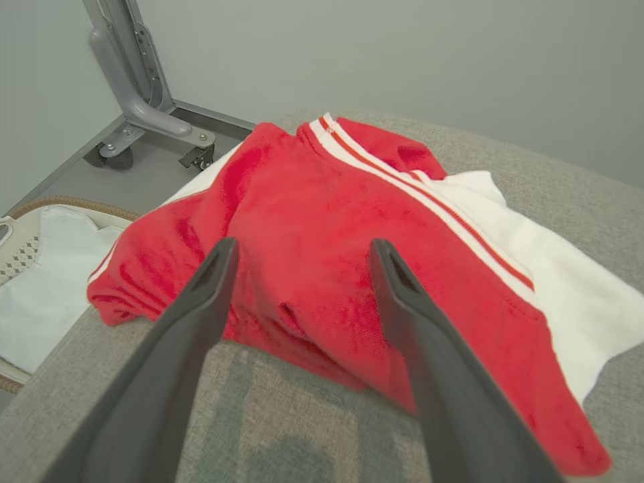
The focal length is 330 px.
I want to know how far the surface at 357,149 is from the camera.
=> 179 millimeters
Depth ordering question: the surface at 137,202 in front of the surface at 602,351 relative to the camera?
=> No
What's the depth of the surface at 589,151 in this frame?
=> 486 millimeters
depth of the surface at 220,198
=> 169 millimeters
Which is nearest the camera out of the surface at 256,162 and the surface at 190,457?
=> The surface at 190,457
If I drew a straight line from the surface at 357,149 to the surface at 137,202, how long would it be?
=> 595 millimeters
